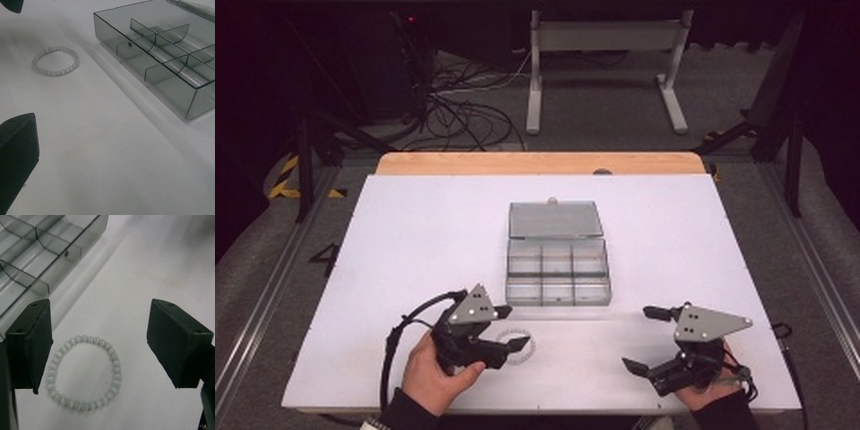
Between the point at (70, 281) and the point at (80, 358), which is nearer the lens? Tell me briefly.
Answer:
I'd say the point at (80, 358).
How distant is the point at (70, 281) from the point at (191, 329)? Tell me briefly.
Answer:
Looks like 160 millimetres.
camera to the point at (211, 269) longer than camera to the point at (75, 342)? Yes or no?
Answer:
yes
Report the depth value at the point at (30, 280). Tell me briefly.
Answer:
About 181 millimetres.
